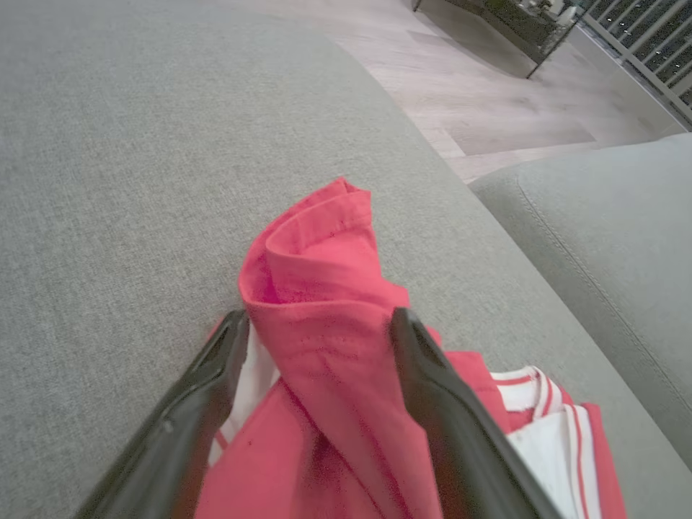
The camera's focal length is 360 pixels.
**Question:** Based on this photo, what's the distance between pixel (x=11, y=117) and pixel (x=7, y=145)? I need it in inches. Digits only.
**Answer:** 0.9

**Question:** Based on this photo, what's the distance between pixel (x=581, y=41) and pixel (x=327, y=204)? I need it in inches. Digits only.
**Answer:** 139.3

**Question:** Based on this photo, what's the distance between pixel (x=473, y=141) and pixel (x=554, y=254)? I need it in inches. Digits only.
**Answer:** 35.3

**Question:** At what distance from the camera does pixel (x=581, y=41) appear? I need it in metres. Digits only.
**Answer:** 2.764

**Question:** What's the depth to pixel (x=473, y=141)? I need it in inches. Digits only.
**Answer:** 49.1

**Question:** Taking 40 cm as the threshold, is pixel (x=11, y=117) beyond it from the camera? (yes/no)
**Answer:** no

